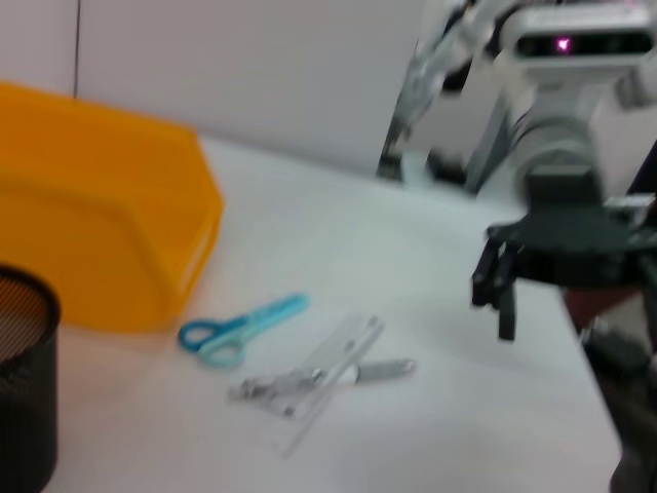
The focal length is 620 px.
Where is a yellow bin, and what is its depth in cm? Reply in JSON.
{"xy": [113, 204], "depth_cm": 36.6}
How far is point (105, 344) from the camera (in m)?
0.428
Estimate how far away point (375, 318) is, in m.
0.525
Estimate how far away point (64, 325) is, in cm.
43.5
